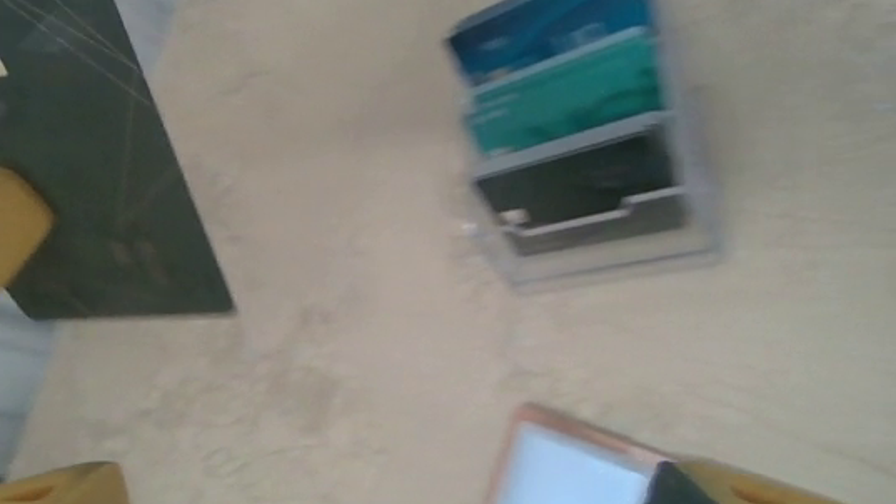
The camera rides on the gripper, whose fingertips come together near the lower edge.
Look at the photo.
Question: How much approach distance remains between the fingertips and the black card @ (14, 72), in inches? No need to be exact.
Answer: about 2 in

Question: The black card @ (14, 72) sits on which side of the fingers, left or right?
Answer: left

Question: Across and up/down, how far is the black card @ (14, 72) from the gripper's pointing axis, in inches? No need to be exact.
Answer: left by 3 in, up by 2 in

